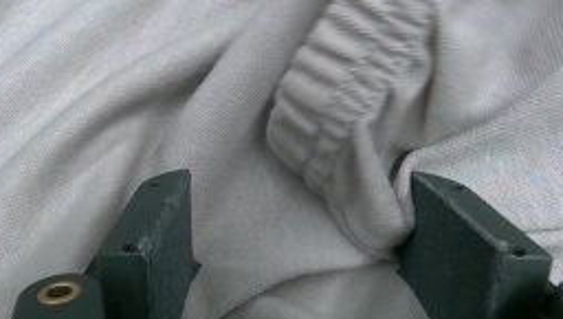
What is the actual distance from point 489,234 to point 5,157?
0.094m

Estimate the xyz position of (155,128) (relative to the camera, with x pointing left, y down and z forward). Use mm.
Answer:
(29, -7, 108)

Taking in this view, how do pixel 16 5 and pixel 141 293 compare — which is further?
pixel 16 5

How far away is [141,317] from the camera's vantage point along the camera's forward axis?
0.220 ft

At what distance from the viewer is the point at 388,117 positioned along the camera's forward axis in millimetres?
110

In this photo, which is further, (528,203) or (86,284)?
(528,203)

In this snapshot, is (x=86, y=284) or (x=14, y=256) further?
(x=14, y=256)

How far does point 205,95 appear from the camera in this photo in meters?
0.108

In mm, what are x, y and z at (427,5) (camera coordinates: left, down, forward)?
(-36, -38, 120)

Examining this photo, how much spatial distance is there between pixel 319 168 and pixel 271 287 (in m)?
0.027

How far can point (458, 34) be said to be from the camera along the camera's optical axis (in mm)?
120

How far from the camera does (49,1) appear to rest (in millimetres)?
125

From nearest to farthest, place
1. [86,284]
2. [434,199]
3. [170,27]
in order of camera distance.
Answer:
[86,284], [434,199], [170,27]

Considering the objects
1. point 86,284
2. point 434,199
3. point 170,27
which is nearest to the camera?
point 86,284

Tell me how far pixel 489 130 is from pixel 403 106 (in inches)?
0.95

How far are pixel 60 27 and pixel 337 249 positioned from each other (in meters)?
0.085

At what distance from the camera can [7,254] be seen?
0.298 ft

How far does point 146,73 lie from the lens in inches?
4.37

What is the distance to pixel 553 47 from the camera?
0.123 meters

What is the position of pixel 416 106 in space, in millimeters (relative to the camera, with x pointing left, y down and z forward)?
(-31, -12, 114)

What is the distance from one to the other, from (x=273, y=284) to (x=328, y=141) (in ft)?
0.105

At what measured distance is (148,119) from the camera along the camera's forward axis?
0.109 metres
